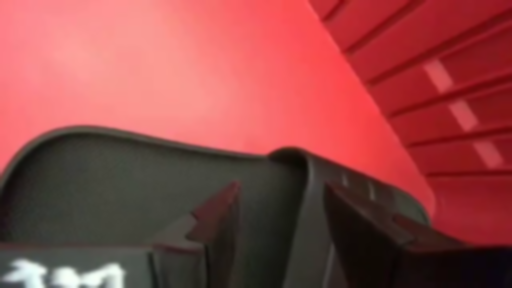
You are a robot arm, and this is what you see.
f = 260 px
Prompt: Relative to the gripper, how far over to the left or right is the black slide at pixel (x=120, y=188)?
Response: 8.6 cm to the left

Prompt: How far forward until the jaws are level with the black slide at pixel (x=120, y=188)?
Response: 3.1 cm

